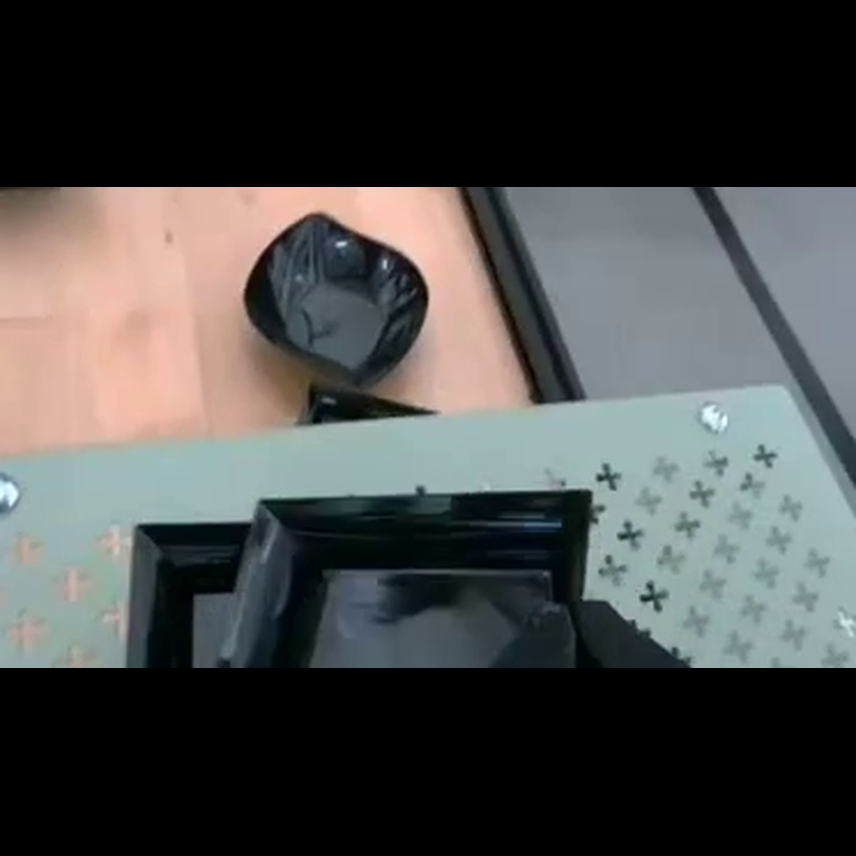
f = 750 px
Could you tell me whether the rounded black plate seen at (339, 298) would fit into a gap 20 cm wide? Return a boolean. true
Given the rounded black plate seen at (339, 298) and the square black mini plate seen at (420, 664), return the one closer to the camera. the square black mini plate
